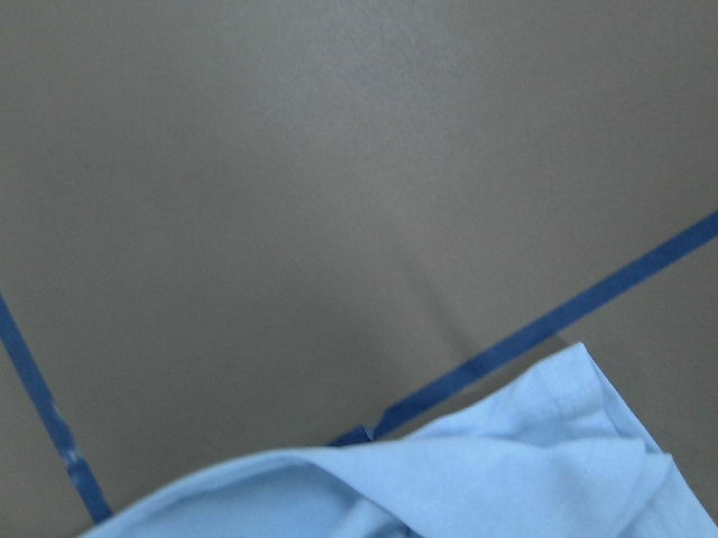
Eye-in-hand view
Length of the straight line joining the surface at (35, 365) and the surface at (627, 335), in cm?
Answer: 27.6cm
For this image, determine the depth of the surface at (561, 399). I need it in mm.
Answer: 215mm
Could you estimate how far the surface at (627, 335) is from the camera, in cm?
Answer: 22.9cm
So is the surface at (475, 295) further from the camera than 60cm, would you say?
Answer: no
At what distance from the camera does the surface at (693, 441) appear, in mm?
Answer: 222mm
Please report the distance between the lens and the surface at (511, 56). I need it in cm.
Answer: 25.1cm
